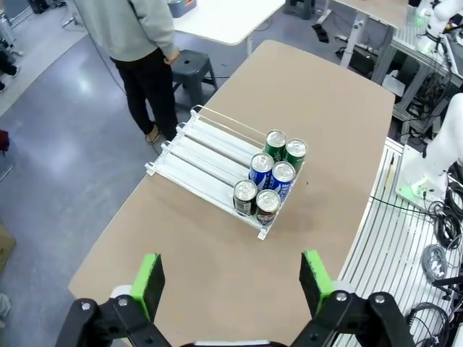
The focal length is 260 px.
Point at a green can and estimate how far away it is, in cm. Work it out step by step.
Position in the image: (296, 147)
Opposite edges: (284, 152), (304, 157)
Size in pixels = √((304 - 284)² + (157 - 152)²) = 21 px
True size ≈ 4.9 cm
Distance from the camera = focal length · true size / size in pixels = 260 · 4.9 / 21 = 60.7 cm
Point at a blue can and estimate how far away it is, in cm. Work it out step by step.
Position in the image: (262, 163)
Opposite edges: (250, 169), (270, 173)
Size in pixels = √((270 - 250)² + (173 - 169)²) = 20 px
True size ≈ 4.5 cm
Distance from the camera = focal length · true size / size in pixels = 260 · 4.5 / 20 = 58.5 cm
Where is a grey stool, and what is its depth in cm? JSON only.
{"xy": [192, 66], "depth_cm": 162.6}
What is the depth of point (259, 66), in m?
0.93
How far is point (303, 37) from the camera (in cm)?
241.5
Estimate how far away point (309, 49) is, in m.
2.32
